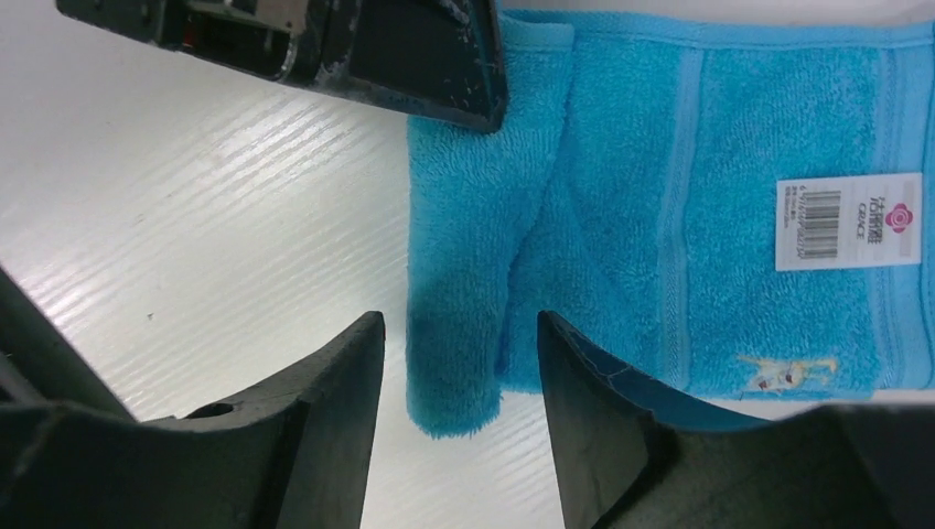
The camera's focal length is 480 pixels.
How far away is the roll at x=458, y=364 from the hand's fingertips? 1.6cm
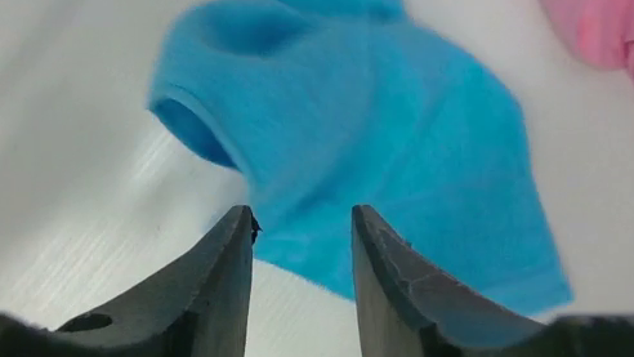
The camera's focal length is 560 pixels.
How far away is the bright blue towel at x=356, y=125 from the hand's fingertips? 24.5cm
